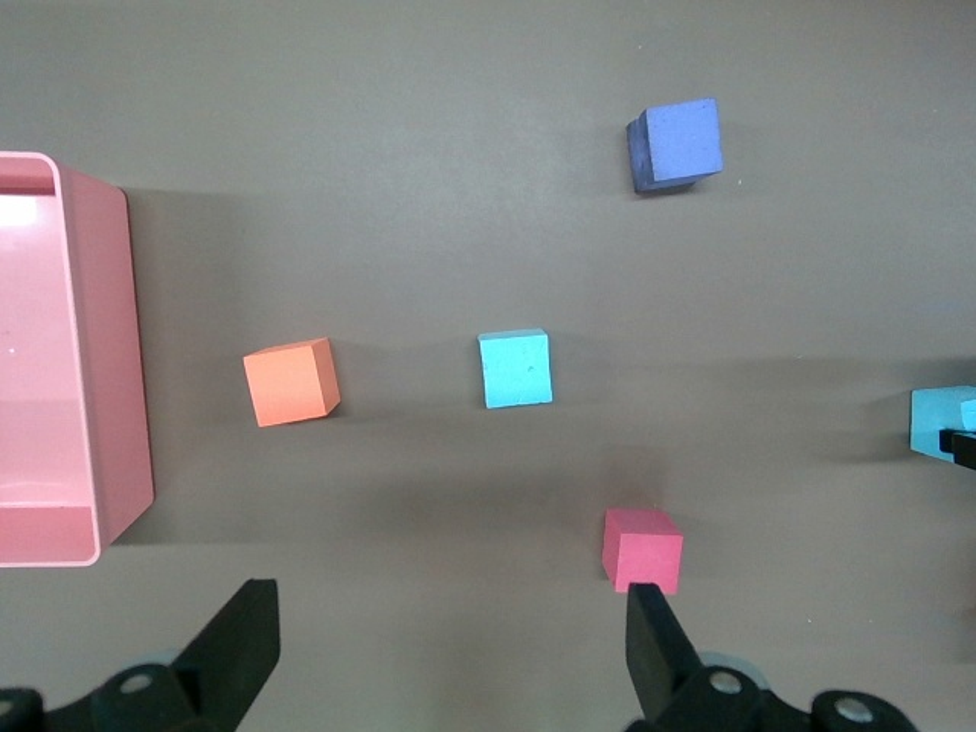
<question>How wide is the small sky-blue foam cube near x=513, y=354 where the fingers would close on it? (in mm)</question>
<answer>I'd estimate 56 mm.</answer>
